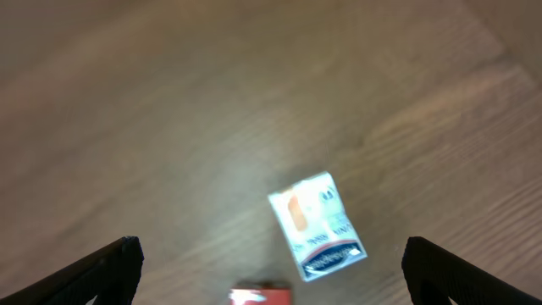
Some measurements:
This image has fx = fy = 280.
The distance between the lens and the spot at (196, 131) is 0.400 m.
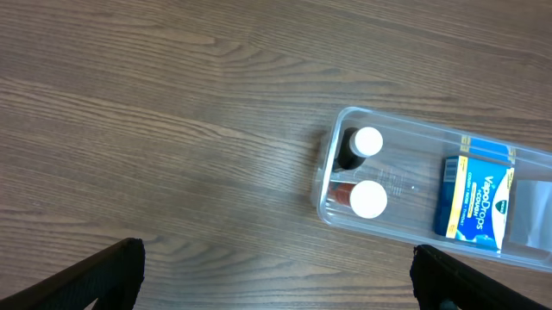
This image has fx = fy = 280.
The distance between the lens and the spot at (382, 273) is 0.390 m.
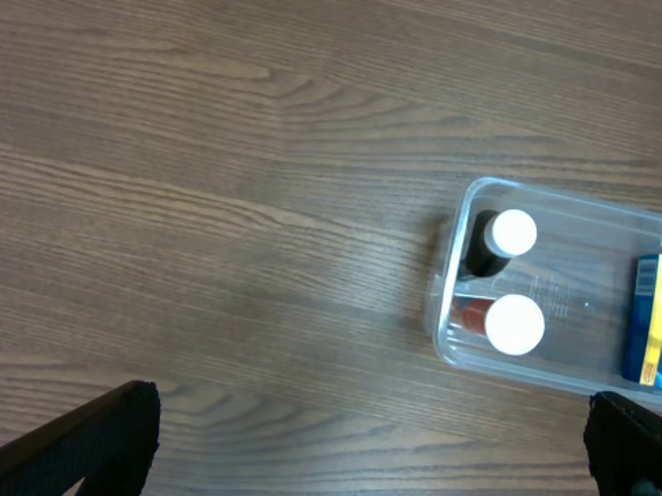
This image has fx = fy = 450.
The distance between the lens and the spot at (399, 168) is 0.399 m.
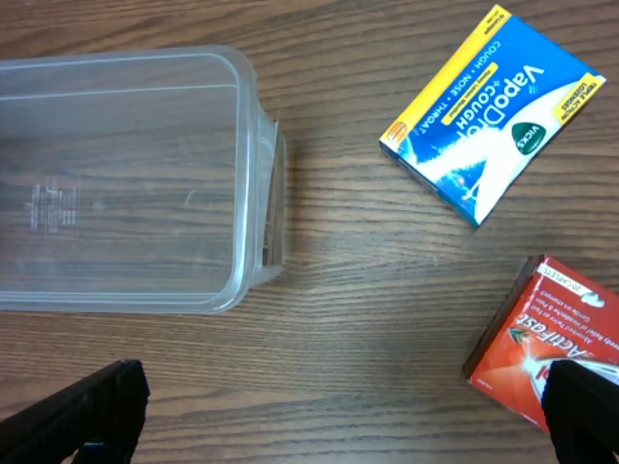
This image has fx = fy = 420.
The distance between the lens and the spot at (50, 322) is 0.338 m.
